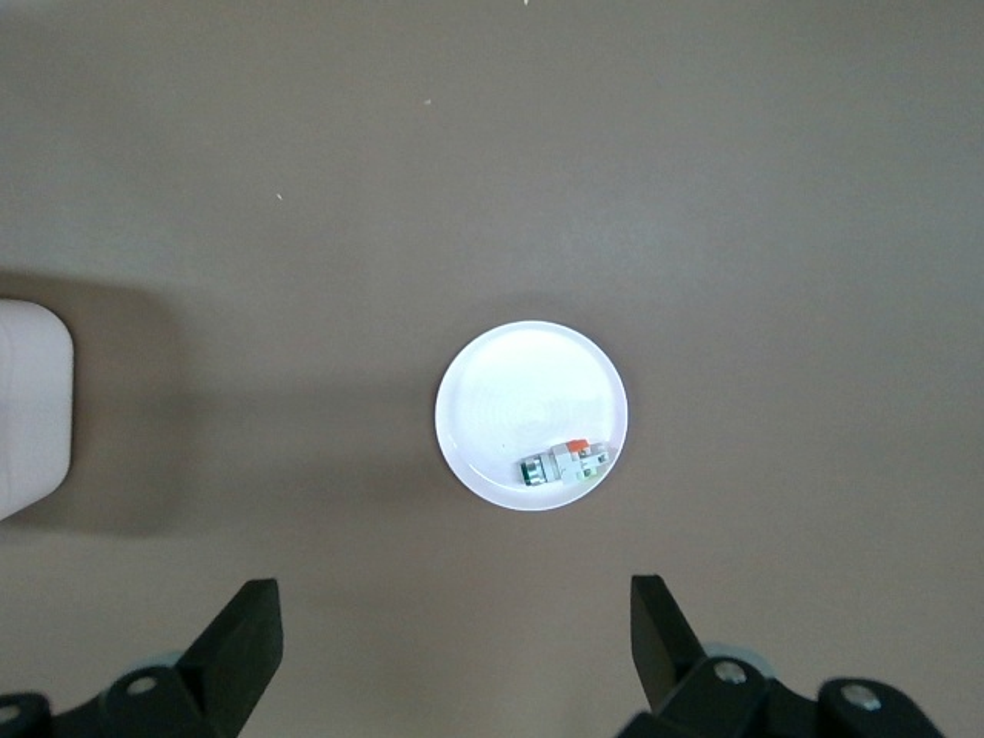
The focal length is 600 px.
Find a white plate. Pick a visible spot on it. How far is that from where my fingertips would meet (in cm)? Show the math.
Where the fingertips would meet: pixel (456, 588), depth ~ 16.4 cm
White plate: pixel (492, 392), depth ~ 58.0 cm
Forward = object depth - fingertip depth = 58.0 - 16.4 = 41.6 cm
Right of the fingertips ~ 0.8 cm
Down from the fingertips ~ -3.9 cm
Straight-line distance = sqrt(forward**2 + right**2 + down**2) = sqrt(41.6**2 + 0.8**2 + (-3.9)**2) = 41.8 cm
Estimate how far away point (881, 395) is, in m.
0.58
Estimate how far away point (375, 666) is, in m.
0.62
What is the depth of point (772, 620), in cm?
60.8
